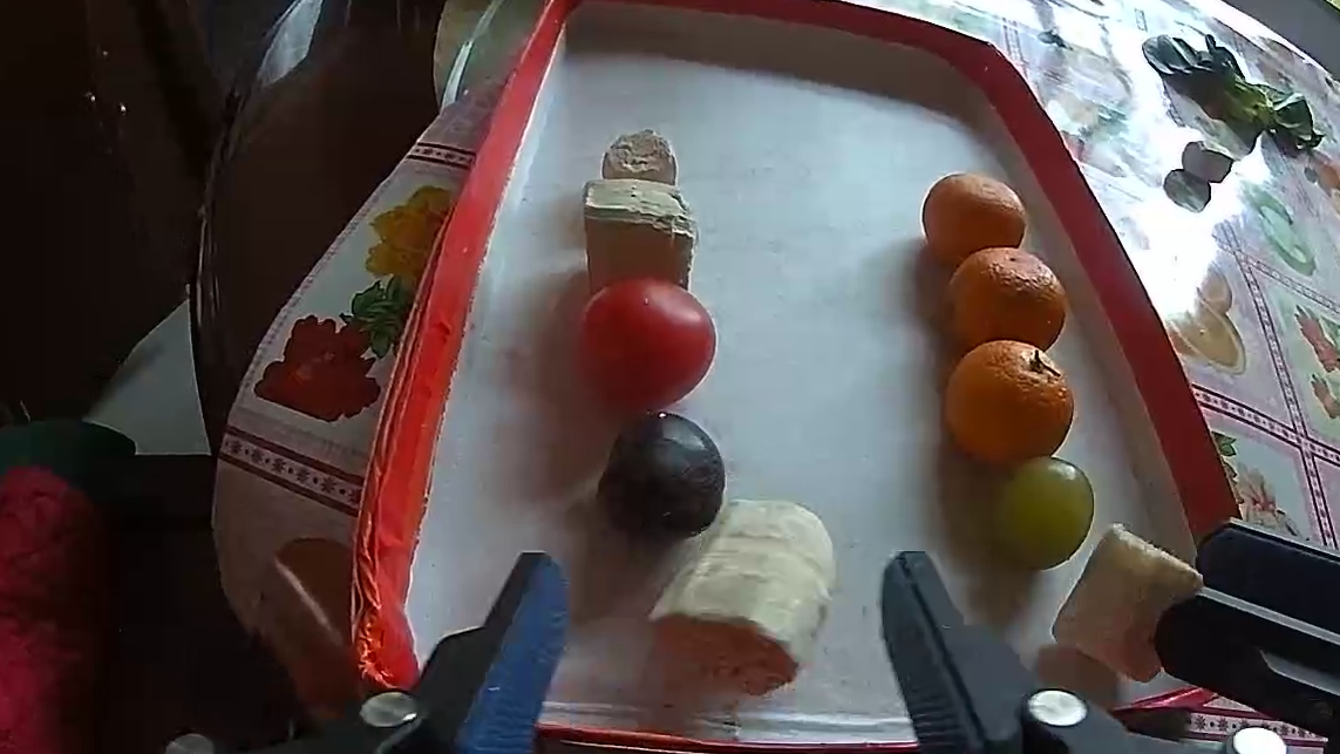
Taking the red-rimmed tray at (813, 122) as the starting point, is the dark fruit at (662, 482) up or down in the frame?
down

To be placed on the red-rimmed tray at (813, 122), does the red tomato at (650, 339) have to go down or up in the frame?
up

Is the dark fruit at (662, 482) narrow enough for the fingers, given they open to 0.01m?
no

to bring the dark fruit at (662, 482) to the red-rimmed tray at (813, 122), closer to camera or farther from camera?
farther

